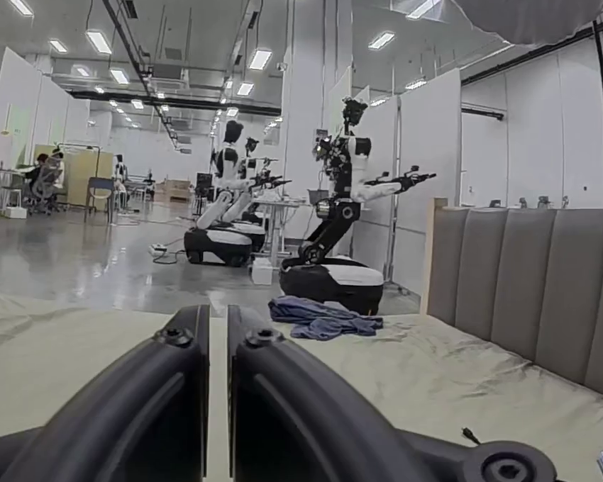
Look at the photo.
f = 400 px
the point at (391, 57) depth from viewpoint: 8.83 metres.
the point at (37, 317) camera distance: 0.84 metres.
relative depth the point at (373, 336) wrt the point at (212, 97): -7.11 metres.
